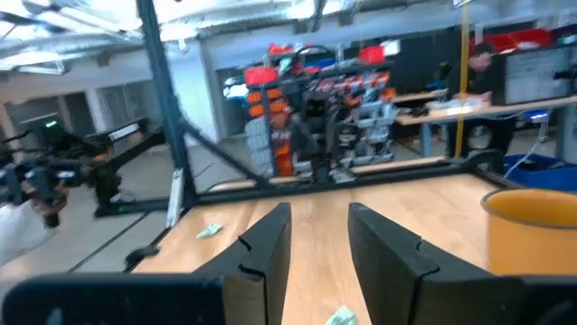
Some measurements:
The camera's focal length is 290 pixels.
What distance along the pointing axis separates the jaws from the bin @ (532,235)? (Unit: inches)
6.2 inches
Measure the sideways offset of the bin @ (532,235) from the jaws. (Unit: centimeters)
right: 23.8 centimeters
